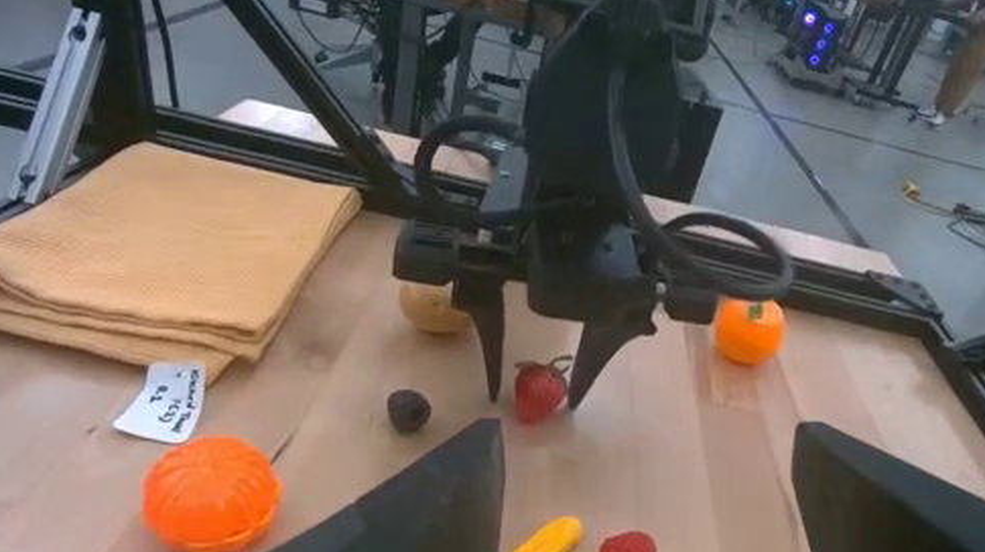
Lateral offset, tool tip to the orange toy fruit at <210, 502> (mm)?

163 mm left

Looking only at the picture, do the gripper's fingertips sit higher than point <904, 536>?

yes

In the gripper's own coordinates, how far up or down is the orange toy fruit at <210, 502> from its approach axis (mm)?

98 mm down

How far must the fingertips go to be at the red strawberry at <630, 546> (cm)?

22 cm

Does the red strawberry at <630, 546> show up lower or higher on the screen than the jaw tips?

lower

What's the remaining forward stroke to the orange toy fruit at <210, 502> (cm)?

13 cm

